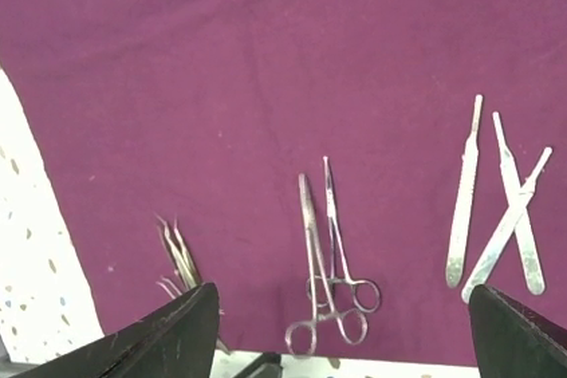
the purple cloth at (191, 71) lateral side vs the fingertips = left
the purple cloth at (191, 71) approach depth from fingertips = 29 centimeters
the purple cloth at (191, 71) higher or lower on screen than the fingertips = higher
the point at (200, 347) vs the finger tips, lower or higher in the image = lower
